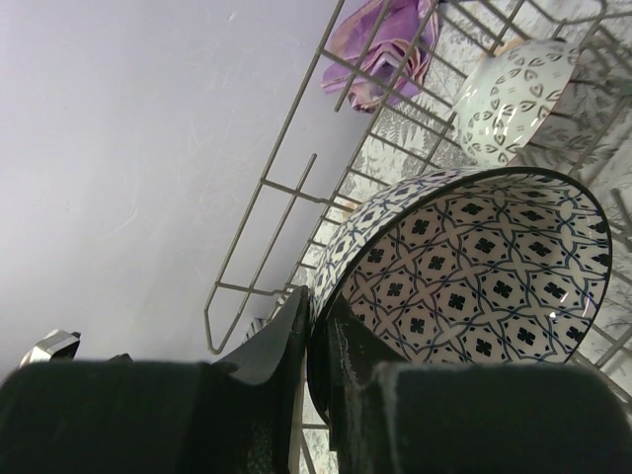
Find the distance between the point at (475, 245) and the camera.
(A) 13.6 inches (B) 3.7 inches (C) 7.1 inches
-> (C) 7.1 inches
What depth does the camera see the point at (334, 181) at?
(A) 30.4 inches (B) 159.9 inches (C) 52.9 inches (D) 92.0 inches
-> (A) 30.4 inches
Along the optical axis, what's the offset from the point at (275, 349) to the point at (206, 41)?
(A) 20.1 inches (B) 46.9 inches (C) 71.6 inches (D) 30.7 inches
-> (A) 20.1 inches
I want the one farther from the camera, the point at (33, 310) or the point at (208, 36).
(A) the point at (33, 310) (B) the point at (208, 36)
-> (A) the point at (33, 310)
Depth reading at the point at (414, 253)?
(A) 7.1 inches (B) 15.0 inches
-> (A) 7.1 inches
